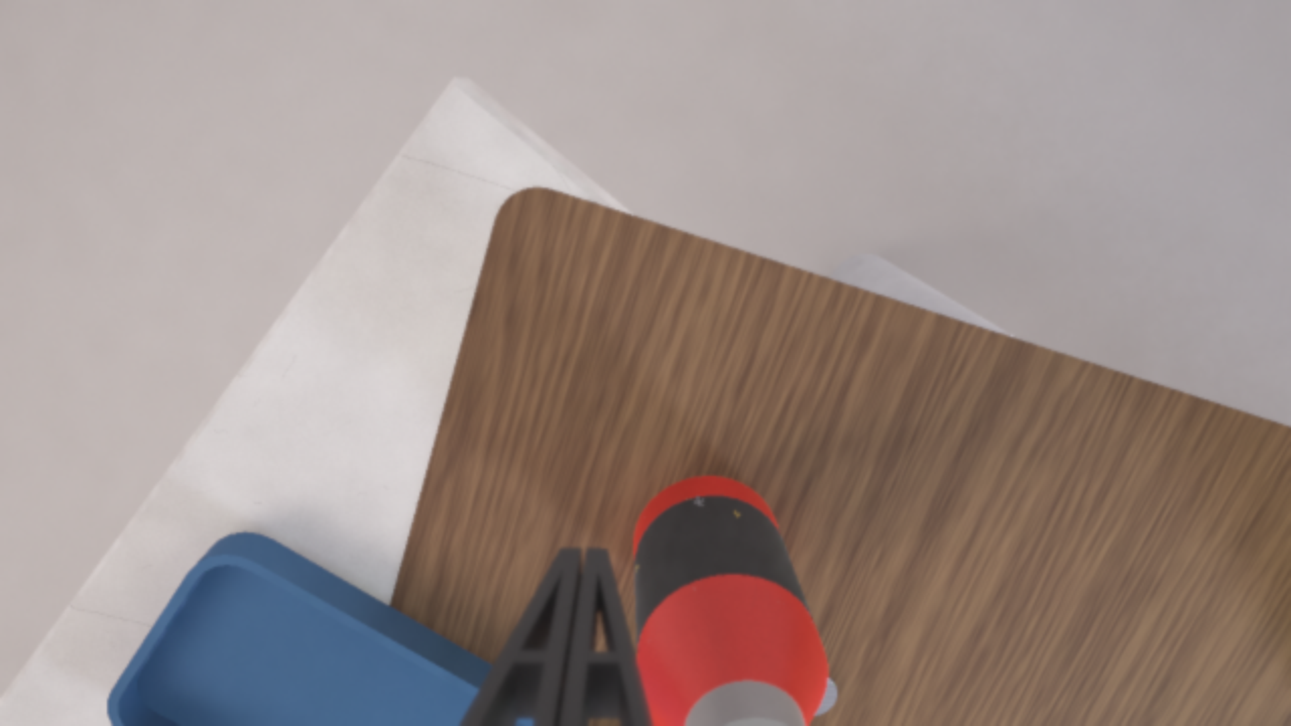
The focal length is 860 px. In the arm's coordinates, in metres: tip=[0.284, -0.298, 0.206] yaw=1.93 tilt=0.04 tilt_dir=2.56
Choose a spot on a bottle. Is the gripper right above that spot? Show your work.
Bottle: at (723, 612)
Spot straight below the gripper: (601, 323)
Error right in the image ≈ 0.032 m
Error up in the image ≈ -0.057 m
Image right, in the arm's axes = (cos(yaw), sin(yaw)) = (cos(1.93), sin(1.93)) = (-0.352, 0.936)
Image up, in the arm's axes = (-sin(yaw), cos(yaw)) = (-0.936, -0.352)
Move = error right * image right + error up * image up = 0.032 * (-0.352, 0.936) + (-0.057) * (-0.936, -0.352) = (0.042, 0.050) m
New position = tip + move = (0.284, -0.298) + (0.042, 0.050) = (0.326, -0.248) m
Length of the move = sqrt(0.042^2 + 0.050^2) = 0.065 m
Lined up (within 0.02 m)? 0.065 >= 0.02, so no
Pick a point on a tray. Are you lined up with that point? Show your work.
Tray: at (289, 652)
Spot straight below the gripper: (601, 323)
Error right in the image ≈ -0.112 m
Error up in the image ≈ -0.120 m
Image right, in the arm's axes = (cos(yaw), sin(yaw)) = (cos(1.93), sin(1.93)) = (-0.352, 0.936)
Image up, in the arm's axes = (-sin(yaw), cos(yaw)) = (-0.936, -0.352)
Move = error right * image right + error up * image up = -0.112 * (-0.352, 0.936) + (-0.120) * (-0.936, -0.352) = (0.152, -0.063) m
New position = tip + move = (0.284, -0.298) + (0.152, -0.063) = (0.436, -0.361) m
Length of the move = sqrt(0.152^2 + (-0.063)^2) = 0.165 m
Lined up (within 0.02 m)? 0.165 >= 0.02, so no
